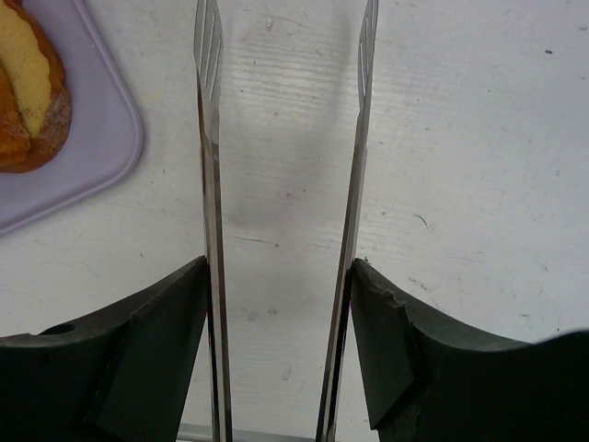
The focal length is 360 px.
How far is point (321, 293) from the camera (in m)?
0.250
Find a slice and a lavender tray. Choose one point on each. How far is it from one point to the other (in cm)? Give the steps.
Slice: pixel (29, 57), depth ≈ 18.0 cm
Lavender tray: pixel (101, 151), depth ≈ 21.8 cm
Difference in the image plane ≈ 4.3 cm
Depth difference = 21.8 − 18.0 = 3.8 cm
Straight-line distance = √(difference in the image plane² + depth difference²) = √(4.3² + 3.8²) = 5.7 cm
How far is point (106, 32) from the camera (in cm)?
20.2
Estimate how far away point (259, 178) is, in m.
0.227
